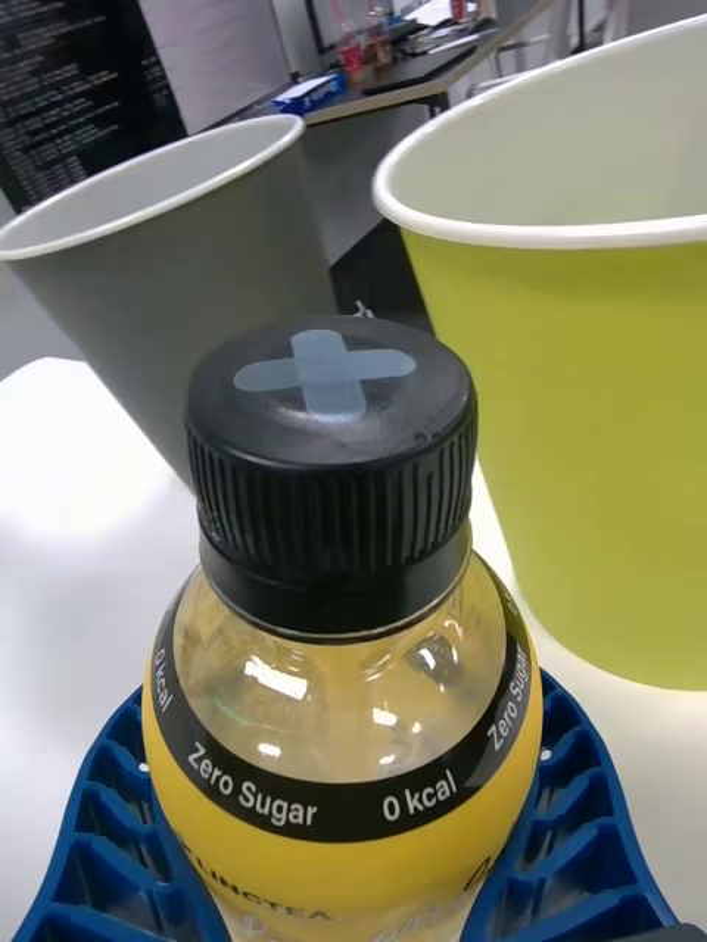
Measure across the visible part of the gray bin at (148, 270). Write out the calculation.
True size ~ 17.2 cm
Edge pixels: (87, 360), (304, 178)
Size in pixels = sqrt((304 - 87)**2 + (360 - 178)**2) = 283 px
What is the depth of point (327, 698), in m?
0.08
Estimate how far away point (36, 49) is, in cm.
131.5
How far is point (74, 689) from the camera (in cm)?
37.4
